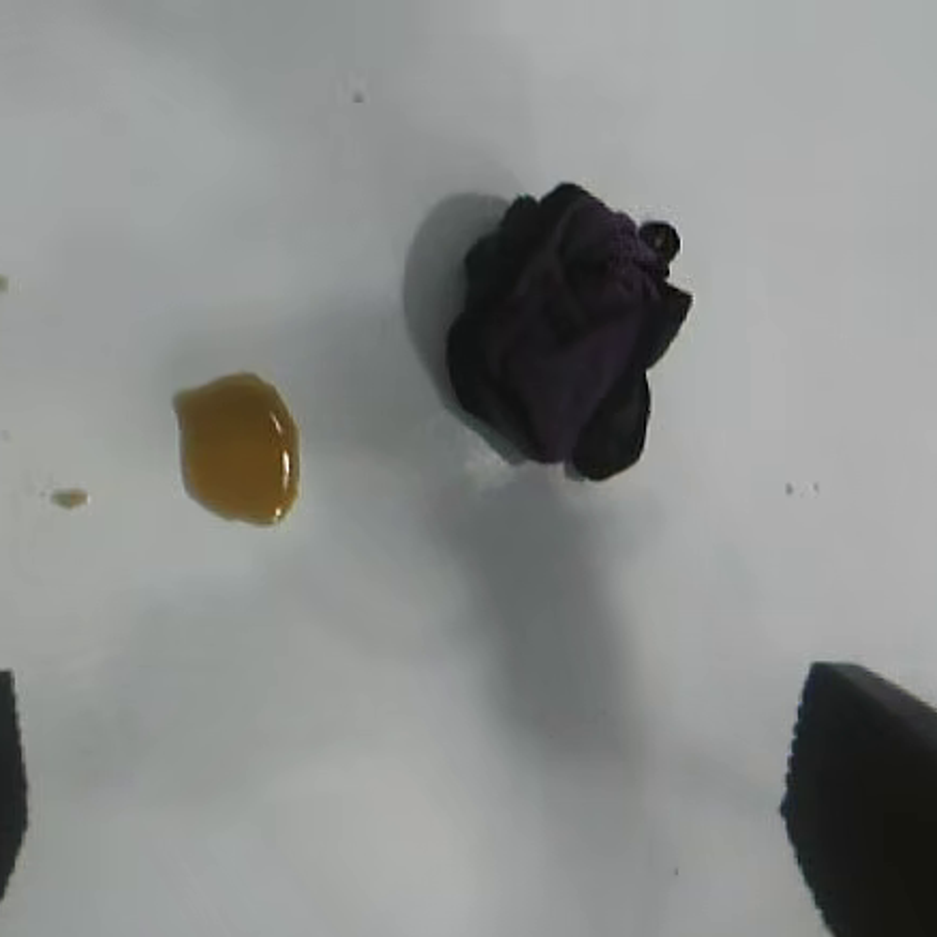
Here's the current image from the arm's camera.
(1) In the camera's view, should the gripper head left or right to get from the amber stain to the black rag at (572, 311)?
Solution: Right.
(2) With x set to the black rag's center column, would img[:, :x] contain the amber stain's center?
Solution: Yes.
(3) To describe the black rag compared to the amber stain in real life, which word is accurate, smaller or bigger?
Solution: Bigger.
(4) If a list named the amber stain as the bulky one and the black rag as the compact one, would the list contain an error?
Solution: Yes.
